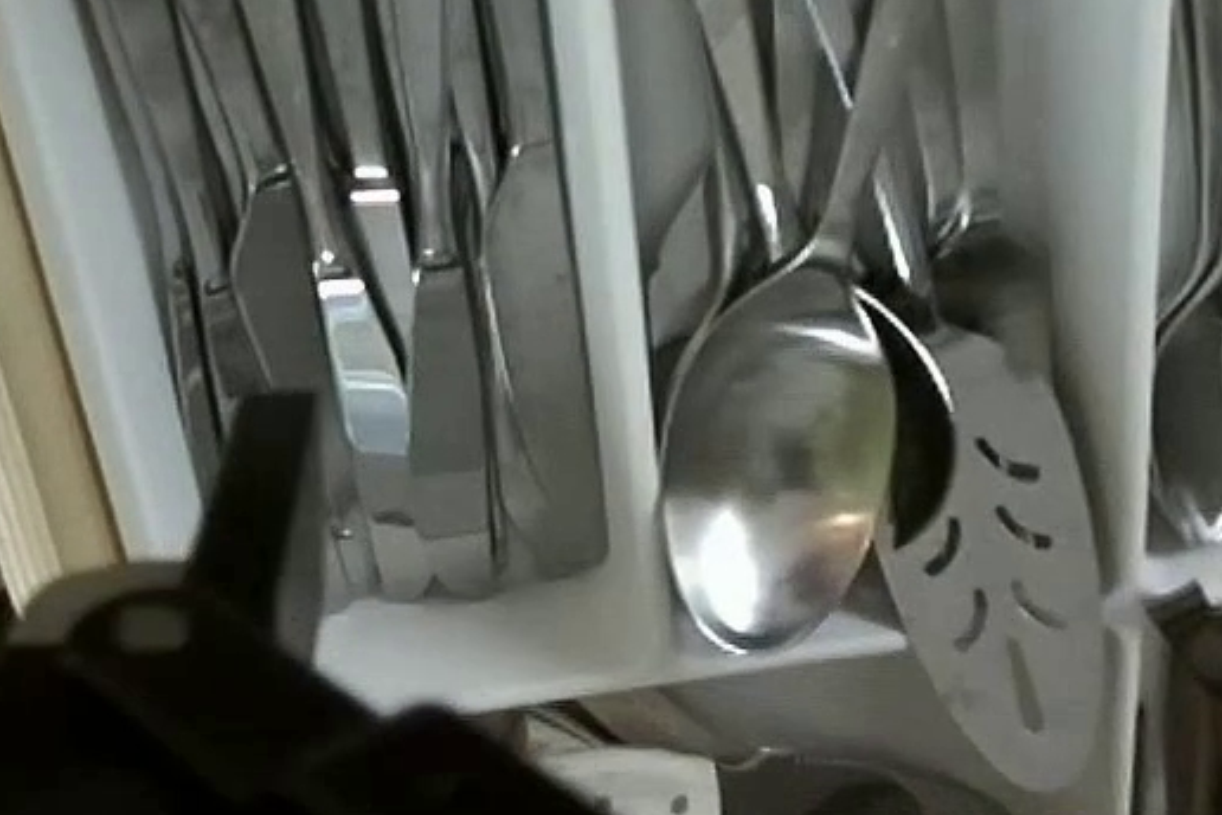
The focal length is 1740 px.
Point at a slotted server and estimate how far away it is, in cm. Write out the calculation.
Pixel: (1012, 572)
Edges: (956, 331), (1021, 788)
Span in pixels = sqrt((1021 - 956)**2 + (788 - 331)**2) = 462 px
Actual span ~ 11.8 cm
Depth = focal length * actual span / span in pixels = 1740 * 11.8 / 462 = 44.4 cm
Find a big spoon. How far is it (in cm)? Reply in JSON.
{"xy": [773, 448], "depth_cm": 40.2}
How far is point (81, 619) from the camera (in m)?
0.117
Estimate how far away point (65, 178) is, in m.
0.358
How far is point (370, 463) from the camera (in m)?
0.431
